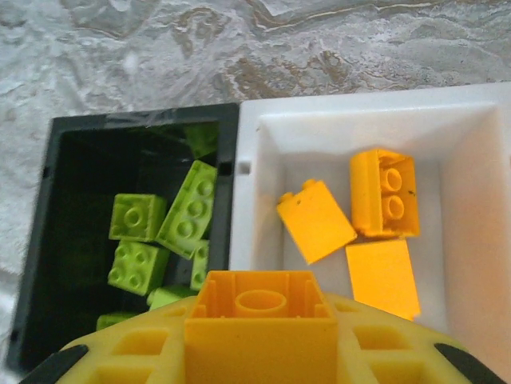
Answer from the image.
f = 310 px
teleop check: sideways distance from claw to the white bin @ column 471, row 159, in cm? 10.2cm to the right
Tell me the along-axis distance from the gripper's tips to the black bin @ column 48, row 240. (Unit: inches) roughly 3.1in
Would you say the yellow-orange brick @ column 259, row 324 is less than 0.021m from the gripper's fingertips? no
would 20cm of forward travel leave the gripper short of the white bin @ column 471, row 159 no
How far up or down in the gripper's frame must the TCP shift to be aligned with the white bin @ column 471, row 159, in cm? 2.3cm up
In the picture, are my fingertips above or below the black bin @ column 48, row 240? below
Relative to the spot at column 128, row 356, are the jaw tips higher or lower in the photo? higher
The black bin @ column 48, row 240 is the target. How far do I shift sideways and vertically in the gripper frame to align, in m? 0.119m to the left and 0.028m down
